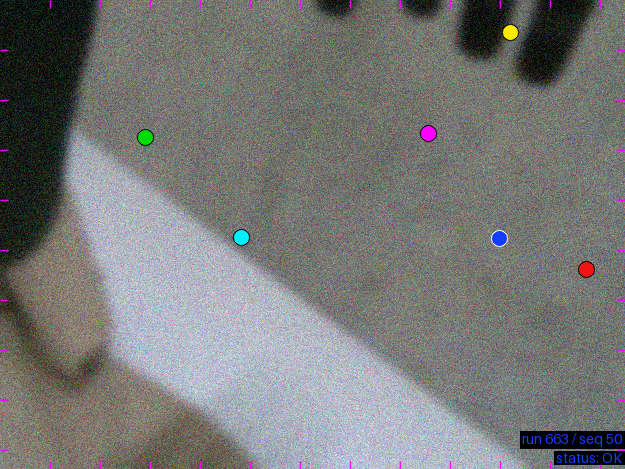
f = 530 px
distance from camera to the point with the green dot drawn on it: 75.2 cm
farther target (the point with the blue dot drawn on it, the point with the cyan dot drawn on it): the point with the cyan dot drawn on it
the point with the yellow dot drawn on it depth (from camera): 57.6 cm
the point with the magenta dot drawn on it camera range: 62.5 cm
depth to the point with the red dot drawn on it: 59.7 cm
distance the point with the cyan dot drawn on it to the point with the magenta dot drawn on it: 28.4 cm
